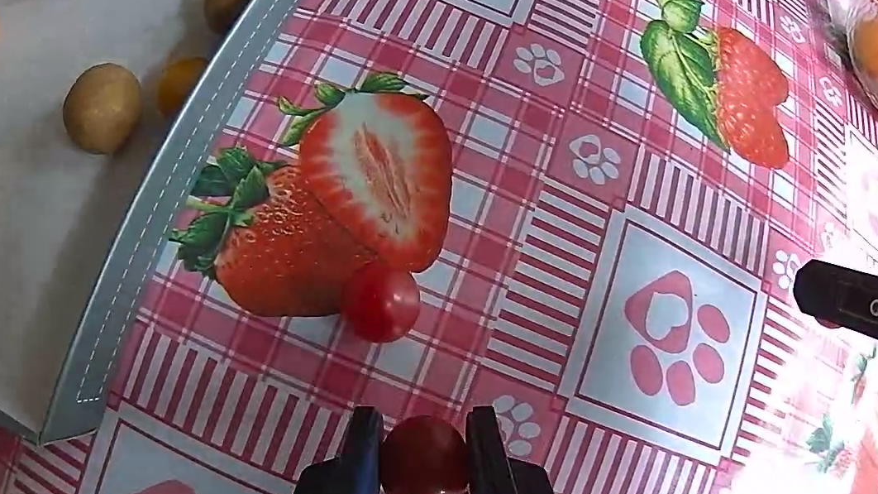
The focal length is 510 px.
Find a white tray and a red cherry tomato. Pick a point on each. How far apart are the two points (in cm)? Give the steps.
White tray: pixel (13, 290), depth ≈ 12.9 cm
Red cherry tomato: pixel (380, 298), depth ≈ 13.0 cm
Gap across the image ≈ 12.5 cm
Depth gap = 13.0 - 12.9 = 0.1 cm
Distance = sqrt(gap across the image^2 + depth gap^2) = sqrt(12.5^2 + 0.1^2) = 12.5 cm
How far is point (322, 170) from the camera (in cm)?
15.3
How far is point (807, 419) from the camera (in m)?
0.16
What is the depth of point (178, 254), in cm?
14.3
